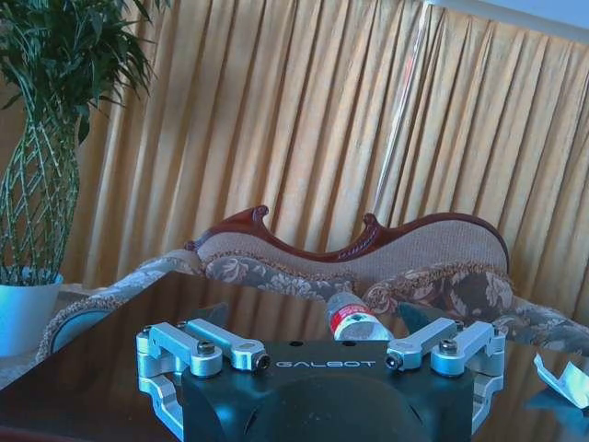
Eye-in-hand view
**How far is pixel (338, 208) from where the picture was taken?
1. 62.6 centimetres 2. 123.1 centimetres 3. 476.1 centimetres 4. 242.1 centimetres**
4

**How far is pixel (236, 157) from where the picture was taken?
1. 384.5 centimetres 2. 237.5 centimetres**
2

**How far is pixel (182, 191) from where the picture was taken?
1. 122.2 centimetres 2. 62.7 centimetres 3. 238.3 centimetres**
3

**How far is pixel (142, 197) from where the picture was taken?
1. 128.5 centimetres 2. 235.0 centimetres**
2

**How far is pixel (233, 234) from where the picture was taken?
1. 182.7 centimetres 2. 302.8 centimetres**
1

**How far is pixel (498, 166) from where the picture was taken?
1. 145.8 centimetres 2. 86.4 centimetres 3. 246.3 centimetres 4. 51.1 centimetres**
3

